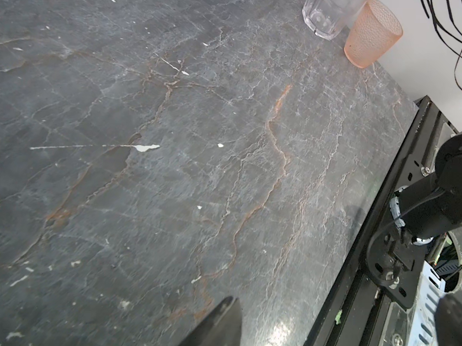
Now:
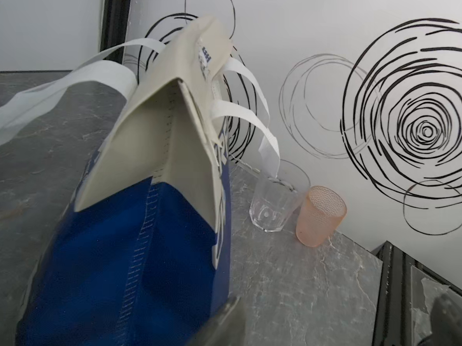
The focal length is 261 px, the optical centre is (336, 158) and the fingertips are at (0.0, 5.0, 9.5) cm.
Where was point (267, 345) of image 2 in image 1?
[310, 113]
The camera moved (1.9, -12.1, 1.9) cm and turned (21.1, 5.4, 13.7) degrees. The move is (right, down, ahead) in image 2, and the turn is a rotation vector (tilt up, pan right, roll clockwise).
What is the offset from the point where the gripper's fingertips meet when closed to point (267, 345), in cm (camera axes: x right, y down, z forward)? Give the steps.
Same point in image 1: (310, 113)
Lens distortion: small, but non-square pixels can throw off triangulation
Estimated depth ≈ 29.9 cm
Right of the camera ≈ -8.0 cm
Down from the camera ≈ 20.1 cm
Offset = (right, down, depth) - fingertips = (-8.0, 20.1, 29.9) - (0.0, 5.0, 9.5) = (-8.0, 15.1, 20.4) cm
Between the fingers? no
